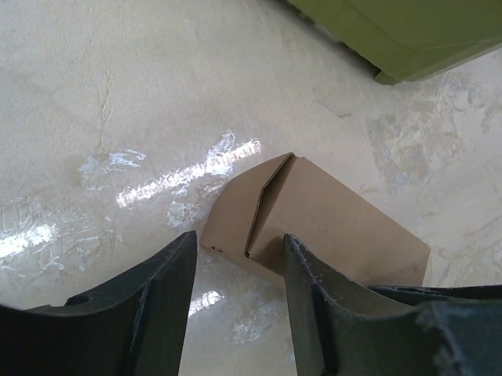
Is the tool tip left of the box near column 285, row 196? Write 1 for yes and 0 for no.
1
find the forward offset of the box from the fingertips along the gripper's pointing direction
0.022 m
